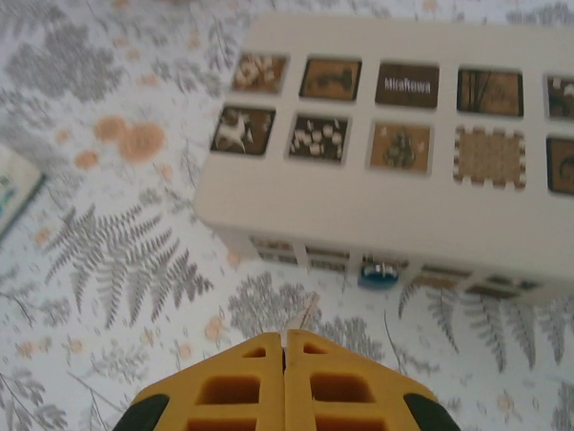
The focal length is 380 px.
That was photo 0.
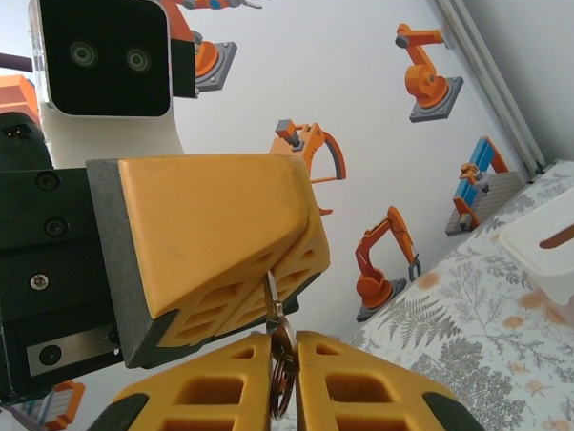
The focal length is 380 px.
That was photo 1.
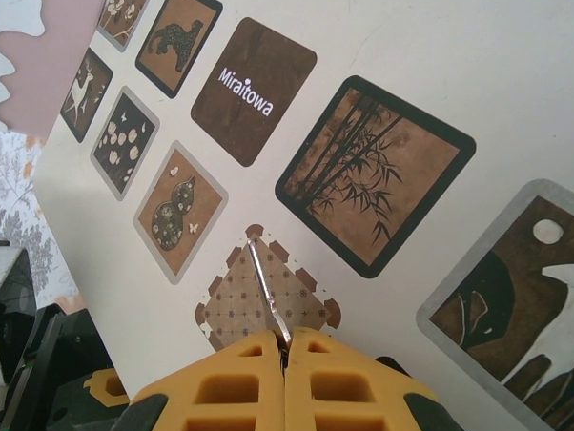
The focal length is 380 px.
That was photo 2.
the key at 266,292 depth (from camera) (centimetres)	10.1
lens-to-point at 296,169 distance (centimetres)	10.2
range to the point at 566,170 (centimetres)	6.8
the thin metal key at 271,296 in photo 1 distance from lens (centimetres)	8.8
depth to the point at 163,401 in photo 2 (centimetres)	6.2
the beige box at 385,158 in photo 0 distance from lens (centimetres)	22.9
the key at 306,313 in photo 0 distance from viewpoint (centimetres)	28.1
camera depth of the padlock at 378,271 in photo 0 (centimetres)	24.2
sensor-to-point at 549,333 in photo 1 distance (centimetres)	43.6
